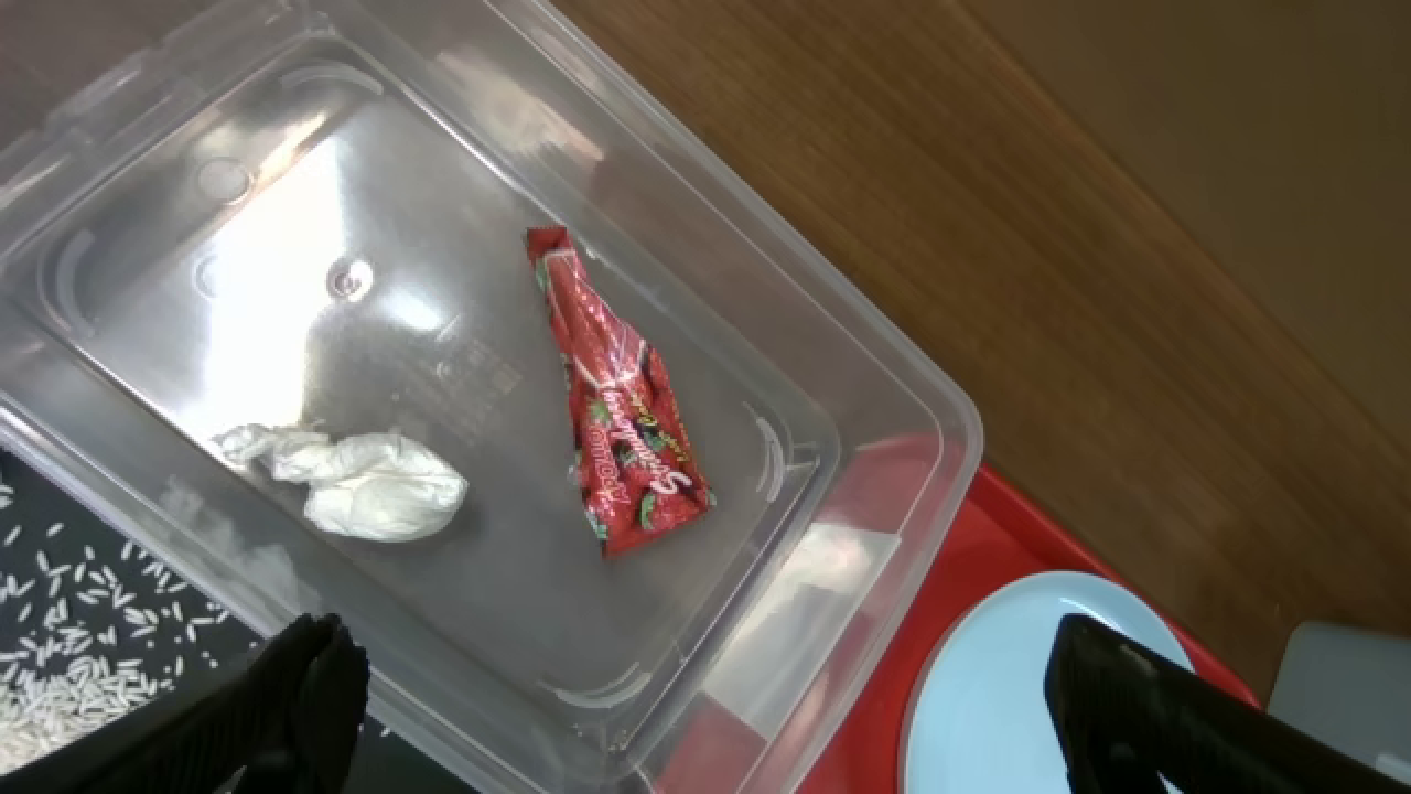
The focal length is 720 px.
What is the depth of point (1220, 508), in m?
0.422
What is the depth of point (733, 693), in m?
0.266
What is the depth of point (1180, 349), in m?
0.434
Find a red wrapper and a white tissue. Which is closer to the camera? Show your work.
Red wrapper: at (644, 486), depth: about 29.6 cm
White tissue: at (384, 488), depth: about 24.7 cm
Depths: 24.7 < 29.6
Closer to the camera: white tissue
